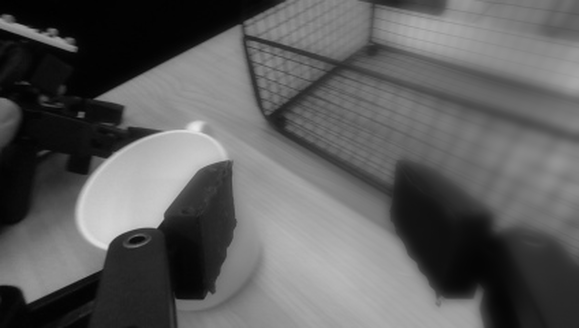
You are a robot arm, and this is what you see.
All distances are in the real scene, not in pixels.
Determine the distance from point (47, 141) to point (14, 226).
Close to 10.0 cm.
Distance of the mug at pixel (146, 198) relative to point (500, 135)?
Around 29.9 cm.
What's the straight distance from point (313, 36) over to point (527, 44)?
Roughly 27.6 cm.
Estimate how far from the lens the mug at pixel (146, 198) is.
It's roughly 19.8 cm from the lens.
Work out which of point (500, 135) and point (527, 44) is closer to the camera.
The closer one is point (500, 135).
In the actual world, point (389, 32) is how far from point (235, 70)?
I get 22.5 cm.
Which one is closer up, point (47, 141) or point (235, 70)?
Point (47, 141) is closer to the camera.
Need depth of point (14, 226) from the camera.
Roughly 26.6 cm from the viewpoint.
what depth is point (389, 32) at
Approximately 42.0 cm.
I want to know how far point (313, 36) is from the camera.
That's 45.2 cm.
